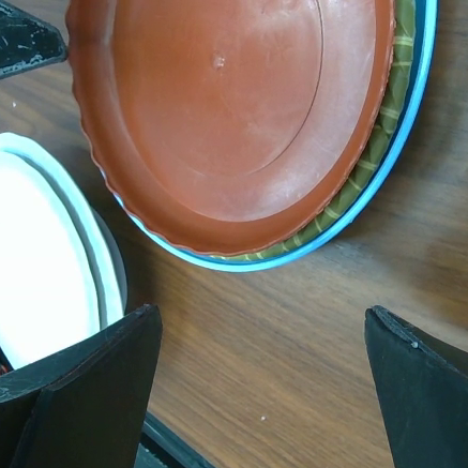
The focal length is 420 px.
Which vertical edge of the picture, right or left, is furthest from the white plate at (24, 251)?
right
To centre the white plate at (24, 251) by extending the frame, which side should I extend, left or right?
left
